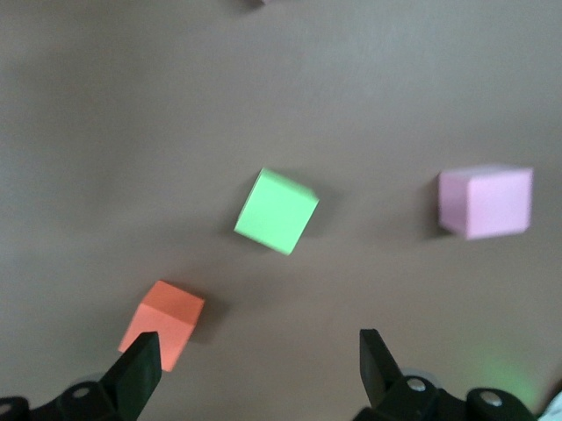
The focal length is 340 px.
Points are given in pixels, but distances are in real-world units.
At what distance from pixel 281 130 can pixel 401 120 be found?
128 mm

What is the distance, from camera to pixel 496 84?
35.4 centimetres

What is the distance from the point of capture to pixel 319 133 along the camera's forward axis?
36.1 centimetres

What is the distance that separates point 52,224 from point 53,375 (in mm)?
194

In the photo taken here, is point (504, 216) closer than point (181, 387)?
Yes

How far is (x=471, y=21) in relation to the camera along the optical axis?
339mm

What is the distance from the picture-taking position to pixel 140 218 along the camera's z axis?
0.375 meters

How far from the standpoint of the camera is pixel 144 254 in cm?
38.5

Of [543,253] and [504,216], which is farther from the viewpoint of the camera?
[543,253]

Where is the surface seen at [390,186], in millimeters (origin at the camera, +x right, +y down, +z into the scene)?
(119, -28, 376)

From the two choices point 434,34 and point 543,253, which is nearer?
point 434,34

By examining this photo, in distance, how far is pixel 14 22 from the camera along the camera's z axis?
326 mm

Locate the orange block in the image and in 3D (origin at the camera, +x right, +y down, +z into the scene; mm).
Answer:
(162, 322), at (-117, 107, 328)

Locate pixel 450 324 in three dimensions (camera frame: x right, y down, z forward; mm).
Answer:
(207, 141, 420)

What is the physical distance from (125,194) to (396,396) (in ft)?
1.137

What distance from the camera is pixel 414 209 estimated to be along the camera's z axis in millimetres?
383

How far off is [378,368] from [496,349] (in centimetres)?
41.1

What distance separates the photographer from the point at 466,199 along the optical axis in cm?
32.8
